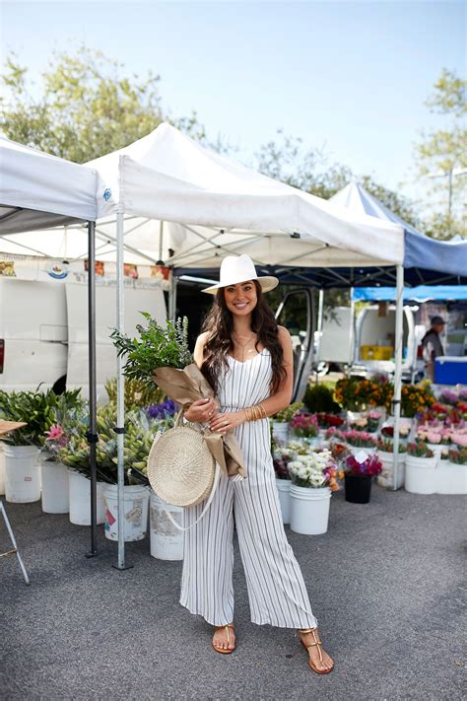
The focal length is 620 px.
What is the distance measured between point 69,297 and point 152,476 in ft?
14.9

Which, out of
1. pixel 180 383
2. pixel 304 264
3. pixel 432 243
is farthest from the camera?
pixel 304 264

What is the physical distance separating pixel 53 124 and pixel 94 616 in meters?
16.0

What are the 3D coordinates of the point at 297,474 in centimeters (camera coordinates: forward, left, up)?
(471, -48, -94)

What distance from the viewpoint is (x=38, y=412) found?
5.03m

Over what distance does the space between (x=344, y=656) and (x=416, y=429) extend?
12.8 feet

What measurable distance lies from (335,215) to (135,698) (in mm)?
3656

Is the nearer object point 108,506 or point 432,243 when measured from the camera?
point 108,506

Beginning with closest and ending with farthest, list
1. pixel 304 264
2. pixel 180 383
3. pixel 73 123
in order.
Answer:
pixel 180 383 < pixel 304 264 < pixel 73 123

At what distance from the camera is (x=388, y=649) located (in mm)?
3033

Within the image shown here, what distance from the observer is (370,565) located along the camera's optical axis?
13.5 feet

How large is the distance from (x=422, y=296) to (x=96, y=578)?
926 cm

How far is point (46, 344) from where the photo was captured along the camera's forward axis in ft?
22.4

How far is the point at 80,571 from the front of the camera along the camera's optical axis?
3861 millimetres

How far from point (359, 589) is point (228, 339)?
1843 mm

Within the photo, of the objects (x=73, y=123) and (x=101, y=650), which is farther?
(x=73, y=123)

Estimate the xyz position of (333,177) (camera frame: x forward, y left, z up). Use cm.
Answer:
(1584, -254, 438)

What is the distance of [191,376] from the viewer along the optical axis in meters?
2.81

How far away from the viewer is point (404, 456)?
6.27 metres

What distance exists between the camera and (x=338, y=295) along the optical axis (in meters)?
15.7

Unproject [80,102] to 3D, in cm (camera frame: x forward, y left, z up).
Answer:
(1883, 462, 749)

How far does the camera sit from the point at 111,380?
6441 mm

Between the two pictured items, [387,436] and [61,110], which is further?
[61,110]
